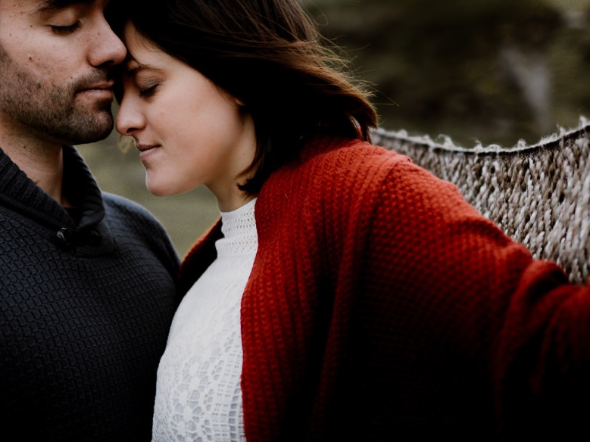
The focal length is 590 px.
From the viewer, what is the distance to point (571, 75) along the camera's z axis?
19.5 meters

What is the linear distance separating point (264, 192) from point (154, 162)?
14.4 inches

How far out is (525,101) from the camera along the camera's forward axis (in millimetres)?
19134

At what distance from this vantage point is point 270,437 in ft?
4.16

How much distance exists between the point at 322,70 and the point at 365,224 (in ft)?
2.04

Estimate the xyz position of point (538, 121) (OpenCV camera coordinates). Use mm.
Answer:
(7003, -2952, 18299)

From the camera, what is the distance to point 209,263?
1.96 meters

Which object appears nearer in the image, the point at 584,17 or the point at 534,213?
the point at 534,213

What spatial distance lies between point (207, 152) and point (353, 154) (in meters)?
0.46

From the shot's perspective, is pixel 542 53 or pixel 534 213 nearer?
pixel 534 213

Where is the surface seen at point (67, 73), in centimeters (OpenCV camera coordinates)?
(-66, -43, 161)

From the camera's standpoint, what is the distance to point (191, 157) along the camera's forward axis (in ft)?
5.46

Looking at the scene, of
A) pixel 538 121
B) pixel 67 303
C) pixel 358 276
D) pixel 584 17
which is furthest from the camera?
pixel 584 17

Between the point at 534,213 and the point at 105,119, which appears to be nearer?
the point at 534,213

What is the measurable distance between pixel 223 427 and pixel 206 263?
69cm

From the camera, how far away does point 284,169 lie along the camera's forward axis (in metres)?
1.59

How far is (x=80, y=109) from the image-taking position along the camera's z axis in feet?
5.49

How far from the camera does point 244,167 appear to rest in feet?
5.78

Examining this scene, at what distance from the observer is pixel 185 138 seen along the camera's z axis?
1649 mm

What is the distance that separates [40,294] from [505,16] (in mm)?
23230

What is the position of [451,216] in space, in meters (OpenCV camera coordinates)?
(0.28, -0.01, 1.12)

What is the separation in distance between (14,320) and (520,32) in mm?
22212

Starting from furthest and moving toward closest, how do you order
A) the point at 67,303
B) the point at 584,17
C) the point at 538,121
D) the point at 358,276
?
1. the point at 584,17
2. the point at 538,121
3. the point at 67,303
4. the point at 358,276
